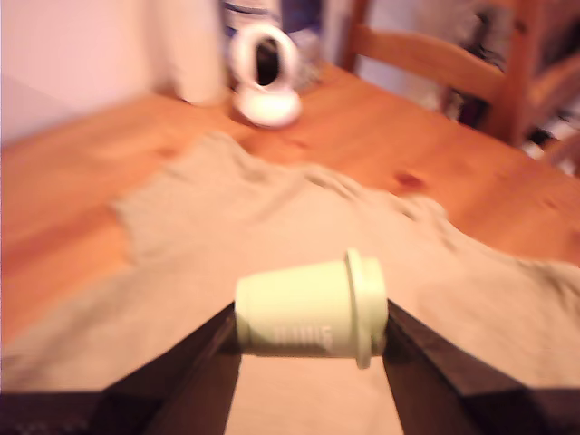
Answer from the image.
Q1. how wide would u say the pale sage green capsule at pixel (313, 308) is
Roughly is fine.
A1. 1 inch.

